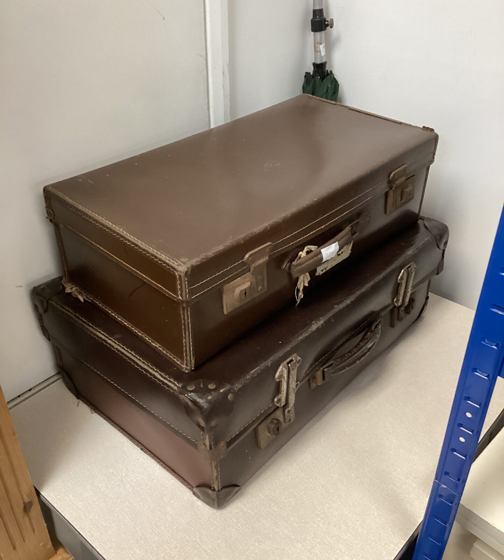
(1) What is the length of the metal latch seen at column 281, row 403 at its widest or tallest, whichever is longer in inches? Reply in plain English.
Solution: Somewhere around 5.6 inches.
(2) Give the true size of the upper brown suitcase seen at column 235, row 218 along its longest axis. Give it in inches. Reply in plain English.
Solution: It's about 22.2 inches long.
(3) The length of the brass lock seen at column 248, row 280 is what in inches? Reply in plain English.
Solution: It's about 4.4 inches long.
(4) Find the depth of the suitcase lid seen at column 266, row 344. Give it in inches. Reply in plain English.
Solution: It's about 45.7 inches away.
